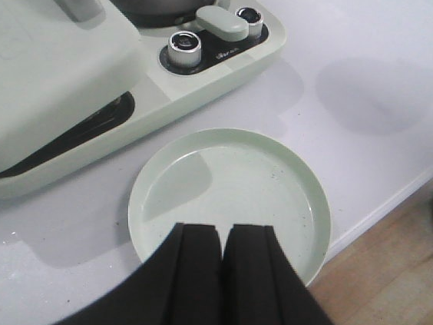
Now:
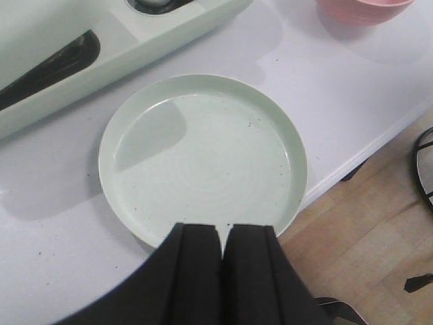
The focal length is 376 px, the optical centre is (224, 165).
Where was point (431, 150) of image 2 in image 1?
out of view
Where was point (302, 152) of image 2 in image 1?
[324, 205]
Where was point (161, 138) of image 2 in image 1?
[187, 189]
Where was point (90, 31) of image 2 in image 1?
[127, 92]
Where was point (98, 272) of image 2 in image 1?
hidden
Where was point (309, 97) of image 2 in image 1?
[331, 150]
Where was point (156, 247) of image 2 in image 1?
hidden
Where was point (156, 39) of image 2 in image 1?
[185, 97]
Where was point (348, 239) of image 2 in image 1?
[371, 288]
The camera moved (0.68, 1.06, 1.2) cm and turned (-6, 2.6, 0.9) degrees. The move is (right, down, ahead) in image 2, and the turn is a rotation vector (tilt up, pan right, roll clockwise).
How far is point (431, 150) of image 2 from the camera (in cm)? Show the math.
Same point in image 1: out of view, so can't triangulate
Depth ≈ 135.5 cm
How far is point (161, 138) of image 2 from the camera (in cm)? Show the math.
Same point in image 1: (187, 189)
Lens distortion: small
With the camera's turn undone = (187, 189) rotated by (6, -2.6, -0.9) degrees = (170, 150)
Disparity in y = 150 - 138 = 12 px
Pixels from centre = 150 - 165 = -15 px
Depth = (focal length × move down - pixels from centre × move ahead) / disparity = (376 × 1.06 - (-15) × 1.2) / 12 = (398.56 - (-18)) / 12 = 416.56 / 12 = 34.7 cm
